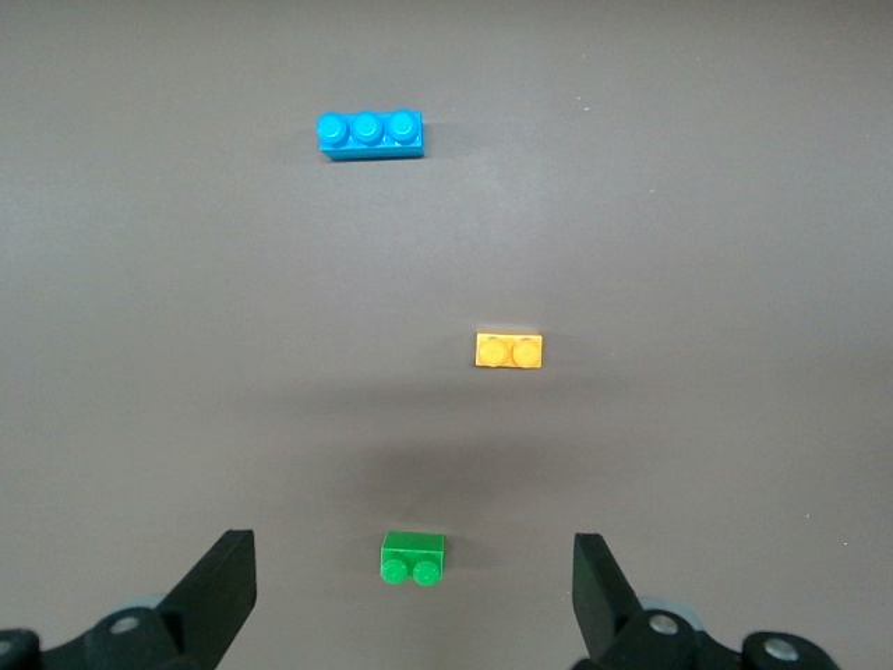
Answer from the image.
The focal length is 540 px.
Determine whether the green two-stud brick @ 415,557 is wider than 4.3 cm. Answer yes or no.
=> yes
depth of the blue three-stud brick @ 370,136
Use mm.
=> 484 mm
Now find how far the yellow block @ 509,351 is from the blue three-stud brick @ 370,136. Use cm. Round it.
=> 23 cm
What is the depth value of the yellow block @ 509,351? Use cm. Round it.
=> 51 cm
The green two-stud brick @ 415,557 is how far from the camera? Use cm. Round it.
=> 55 cm
